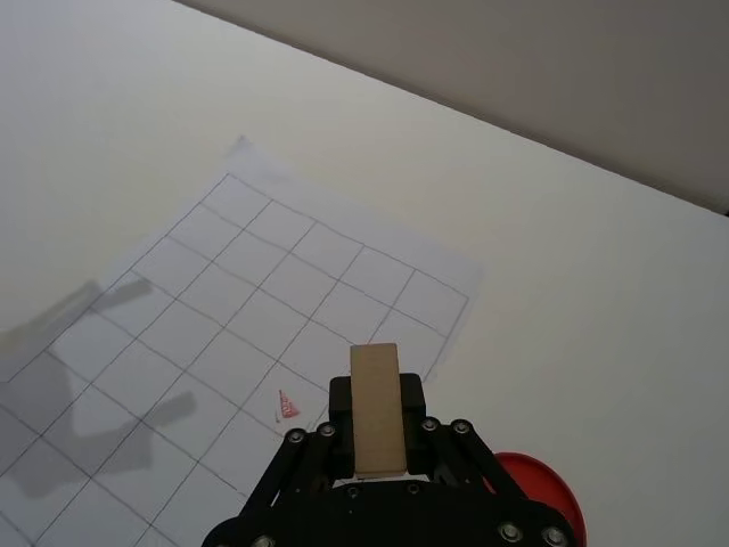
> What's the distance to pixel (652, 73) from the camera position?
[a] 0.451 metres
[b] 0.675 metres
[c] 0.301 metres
[c] 0.301 metres
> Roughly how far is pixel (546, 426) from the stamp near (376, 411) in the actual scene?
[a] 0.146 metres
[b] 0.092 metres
[a] 0.146 metres
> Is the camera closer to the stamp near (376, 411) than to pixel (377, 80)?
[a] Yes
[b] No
[a] Yes
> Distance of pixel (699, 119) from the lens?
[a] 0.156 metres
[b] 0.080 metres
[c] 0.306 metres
[c] 0.306 metres
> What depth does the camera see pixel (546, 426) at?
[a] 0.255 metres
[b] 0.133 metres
[a] 0.255 metres
